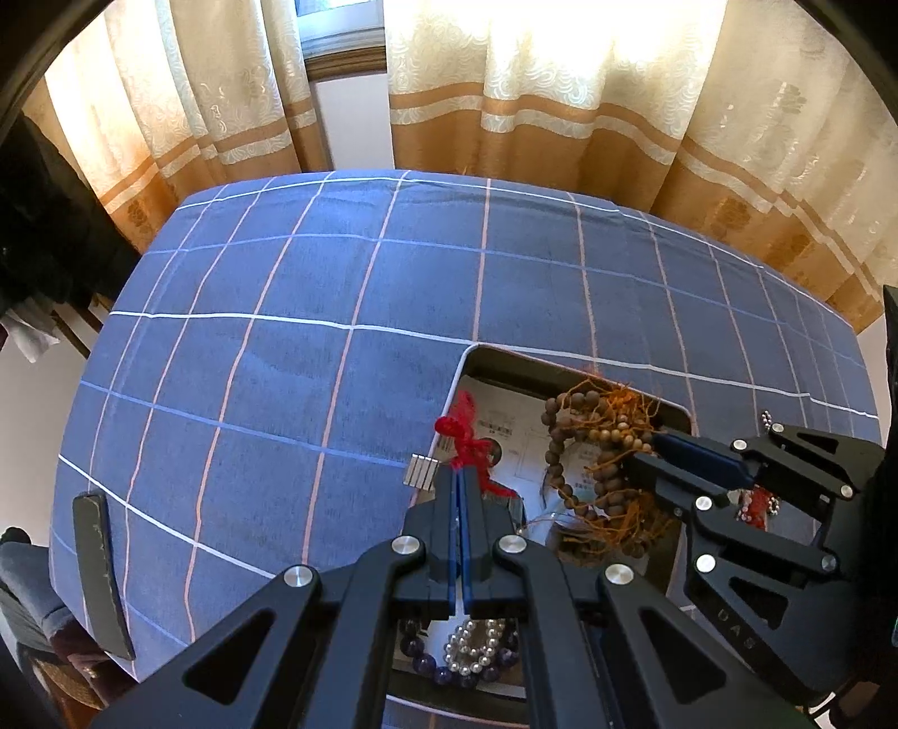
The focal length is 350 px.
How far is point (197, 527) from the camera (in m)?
0.18
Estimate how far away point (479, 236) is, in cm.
28.6
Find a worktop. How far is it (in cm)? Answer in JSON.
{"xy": [337, 337], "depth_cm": 24.3}
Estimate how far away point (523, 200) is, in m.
0.30
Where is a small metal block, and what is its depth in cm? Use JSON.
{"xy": [422, 471], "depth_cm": 16.1}
